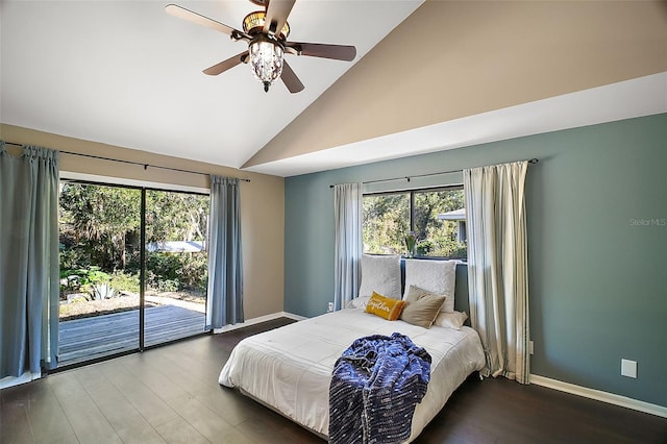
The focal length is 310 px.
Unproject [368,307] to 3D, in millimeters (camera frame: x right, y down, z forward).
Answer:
(411, 1012, 3645)

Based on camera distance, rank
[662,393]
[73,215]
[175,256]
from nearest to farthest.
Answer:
[662,393] → [73,215] → [175,256]

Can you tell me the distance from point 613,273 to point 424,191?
1971 millimetres

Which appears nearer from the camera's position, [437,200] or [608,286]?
[608,286]

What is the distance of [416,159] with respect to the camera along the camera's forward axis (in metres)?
3.91

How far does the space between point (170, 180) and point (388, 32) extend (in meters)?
3.14

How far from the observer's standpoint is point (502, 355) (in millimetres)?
3131

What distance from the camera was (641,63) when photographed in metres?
1.89

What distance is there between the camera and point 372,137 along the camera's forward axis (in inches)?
122

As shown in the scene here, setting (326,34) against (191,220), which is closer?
(326,34)

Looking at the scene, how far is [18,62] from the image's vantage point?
242 centimetres

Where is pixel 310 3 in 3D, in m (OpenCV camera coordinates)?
(-0.19, -1.77, 2.51)

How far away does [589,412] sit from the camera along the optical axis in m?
2.49

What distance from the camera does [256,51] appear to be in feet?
5.61

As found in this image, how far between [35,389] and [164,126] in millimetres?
2814

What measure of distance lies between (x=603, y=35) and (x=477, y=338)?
2652 millimetres

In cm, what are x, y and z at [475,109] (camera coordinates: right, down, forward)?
(114, -90, 248)

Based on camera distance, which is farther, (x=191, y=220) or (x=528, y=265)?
(x=191, y=220)

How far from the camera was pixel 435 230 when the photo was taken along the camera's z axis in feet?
12.7

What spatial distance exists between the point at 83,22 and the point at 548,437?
14.7 ft

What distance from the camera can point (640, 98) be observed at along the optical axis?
2227 millimetres

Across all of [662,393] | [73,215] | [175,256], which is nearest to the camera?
[662,393]

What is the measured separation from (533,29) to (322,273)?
3.81 metres
